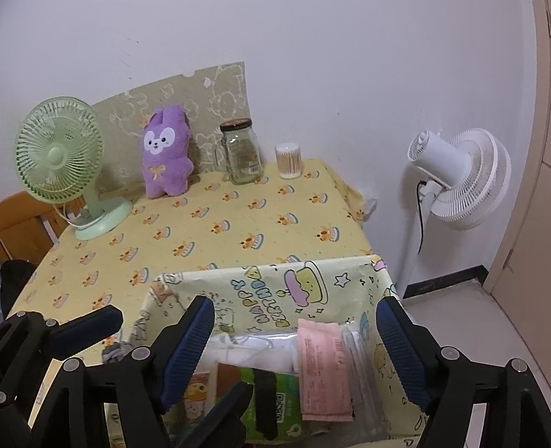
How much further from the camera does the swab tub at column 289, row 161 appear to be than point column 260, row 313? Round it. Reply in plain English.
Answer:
By about 35 cm.
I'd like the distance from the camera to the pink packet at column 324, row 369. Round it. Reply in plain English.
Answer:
About 18 cm.
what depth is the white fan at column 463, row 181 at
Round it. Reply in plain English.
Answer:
53 cm.
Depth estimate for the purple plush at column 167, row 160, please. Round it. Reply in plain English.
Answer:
That's 57 cm.
